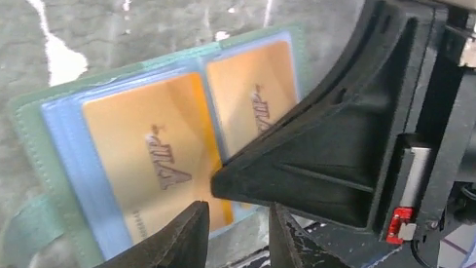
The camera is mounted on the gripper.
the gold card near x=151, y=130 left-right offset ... Left: 5cm.
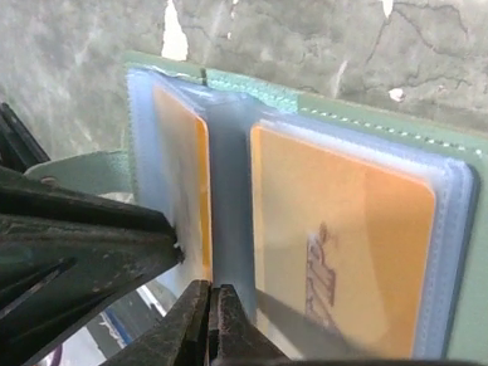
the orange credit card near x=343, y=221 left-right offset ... Right: 3cm.
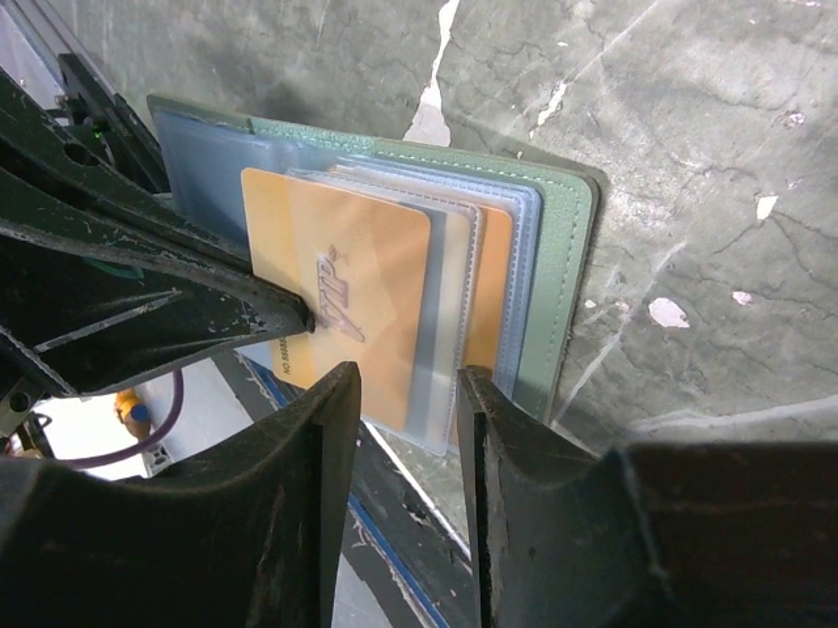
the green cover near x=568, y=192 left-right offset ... Right: 3cm.
